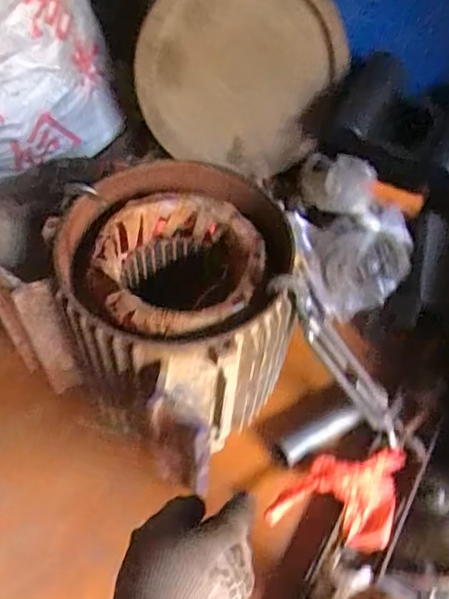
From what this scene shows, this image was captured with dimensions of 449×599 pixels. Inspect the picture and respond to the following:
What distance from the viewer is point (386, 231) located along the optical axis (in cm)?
73.9

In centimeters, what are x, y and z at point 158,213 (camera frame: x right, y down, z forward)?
(-6.8, -9.0, 57.6)

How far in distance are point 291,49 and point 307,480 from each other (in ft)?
1.827

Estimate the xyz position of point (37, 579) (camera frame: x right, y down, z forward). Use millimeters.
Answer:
(-193, 289, 570)

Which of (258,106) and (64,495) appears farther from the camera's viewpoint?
(258,106)

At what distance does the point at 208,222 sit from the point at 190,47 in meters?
0.349

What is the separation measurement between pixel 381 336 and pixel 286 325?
9.57 inches

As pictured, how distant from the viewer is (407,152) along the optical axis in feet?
2.483

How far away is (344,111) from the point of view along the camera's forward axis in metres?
0.784

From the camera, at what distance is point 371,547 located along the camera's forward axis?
57.6 cm

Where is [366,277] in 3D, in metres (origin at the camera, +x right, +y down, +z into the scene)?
(0.187, -0.029, 0.728)

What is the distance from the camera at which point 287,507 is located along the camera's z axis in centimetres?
57.7

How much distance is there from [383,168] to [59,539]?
622 millimetres

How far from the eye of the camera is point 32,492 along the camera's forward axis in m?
0.622

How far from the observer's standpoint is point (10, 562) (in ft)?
1.902

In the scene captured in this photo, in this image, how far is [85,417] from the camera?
669 mm

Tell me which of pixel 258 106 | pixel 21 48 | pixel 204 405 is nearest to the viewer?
pixel 204 405

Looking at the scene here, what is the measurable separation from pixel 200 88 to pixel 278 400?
48.4 centimetres

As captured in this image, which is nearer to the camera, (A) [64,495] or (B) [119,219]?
(B) [119,219]

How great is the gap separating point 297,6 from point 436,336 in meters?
0.472

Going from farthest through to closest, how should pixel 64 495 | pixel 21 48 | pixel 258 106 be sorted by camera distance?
pixel 258 106, pixel 21 48, pixel 64 495

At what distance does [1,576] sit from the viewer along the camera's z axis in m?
0.570

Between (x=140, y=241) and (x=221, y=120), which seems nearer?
(x=140, y=241)
